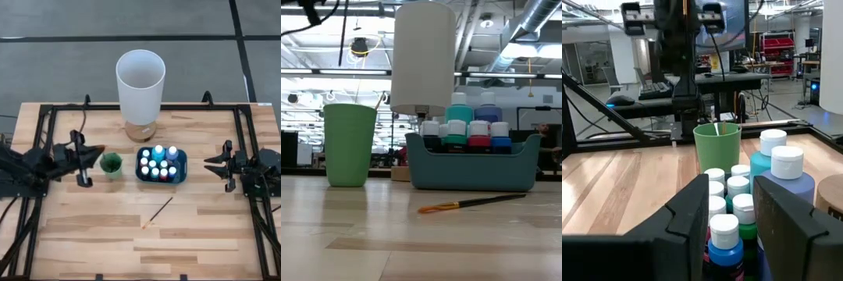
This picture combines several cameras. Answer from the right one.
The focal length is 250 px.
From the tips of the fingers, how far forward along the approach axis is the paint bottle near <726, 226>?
About 3.4 in

